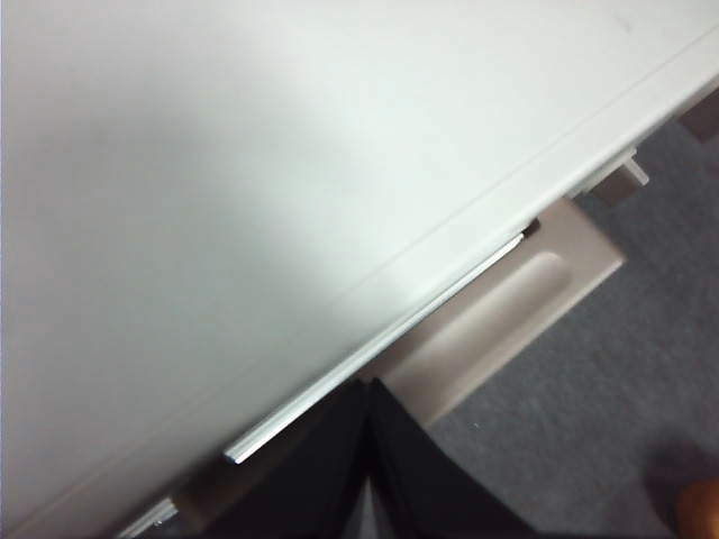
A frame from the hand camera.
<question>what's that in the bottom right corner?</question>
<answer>part of a rounded orange-brown object</answer>
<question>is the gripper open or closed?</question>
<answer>can't tell, only a dark blur shows</answer>
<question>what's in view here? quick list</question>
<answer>A big pale flat surface, a beige-grey piece with a rounded recess under its edge, a dark grey floor, a blurry black shape and part of an orange-brown object.</answer>
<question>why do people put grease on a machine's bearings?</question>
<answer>It cuts friction and wear between the moving parts.</answer>
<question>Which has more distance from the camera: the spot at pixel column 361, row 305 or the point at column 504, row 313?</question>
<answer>Looks like the point at column 504, row 313.</answer>
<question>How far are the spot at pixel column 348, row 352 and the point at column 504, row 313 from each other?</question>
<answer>That's roughly 0.050 metres.</answer>
